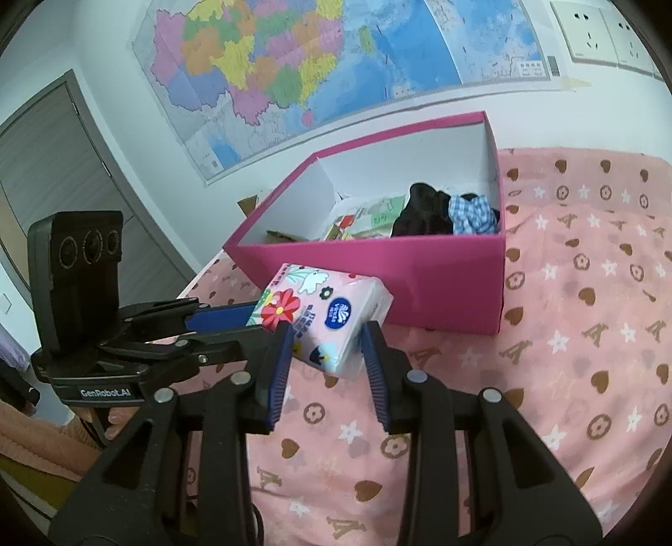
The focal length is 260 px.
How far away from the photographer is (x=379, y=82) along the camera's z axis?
30.6cm

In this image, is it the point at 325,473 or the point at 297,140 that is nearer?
the point at 325,473

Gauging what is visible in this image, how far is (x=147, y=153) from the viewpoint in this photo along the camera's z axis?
2.786ft

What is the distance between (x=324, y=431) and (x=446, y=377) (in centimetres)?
10.6

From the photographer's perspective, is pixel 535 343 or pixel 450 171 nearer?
pixel 535 343

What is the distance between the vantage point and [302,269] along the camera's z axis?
0.504ft

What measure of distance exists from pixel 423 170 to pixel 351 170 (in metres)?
0.123

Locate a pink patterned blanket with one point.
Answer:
(567, 336)

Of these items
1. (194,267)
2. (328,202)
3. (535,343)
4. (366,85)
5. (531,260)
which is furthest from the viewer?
(194,267)

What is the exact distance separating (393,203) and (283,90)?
1.004 feet

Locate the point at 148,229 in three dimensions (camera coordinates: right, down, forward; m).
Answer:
(-1.006, -0.195, 1.206)

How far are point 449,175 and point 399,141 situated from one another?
87 mm

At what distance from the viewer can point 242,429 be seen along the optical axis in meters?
0.064

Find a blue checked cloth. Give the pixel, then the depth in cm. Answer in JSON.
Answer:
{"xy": [473, 214], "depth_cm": 17.0}

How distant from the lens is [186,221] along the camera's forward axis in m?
1.106

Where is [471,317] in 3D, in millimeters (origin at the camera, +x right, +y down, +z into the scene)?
(110, 41, 171)

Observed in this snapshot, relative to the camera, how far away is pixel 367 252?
173 millimetres

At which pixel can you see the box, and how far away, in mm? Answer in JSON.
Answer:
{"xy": [420, 269], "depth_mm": 161}

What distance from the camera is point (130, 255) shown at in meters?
1.129

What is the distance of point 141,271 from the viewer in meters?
1.181
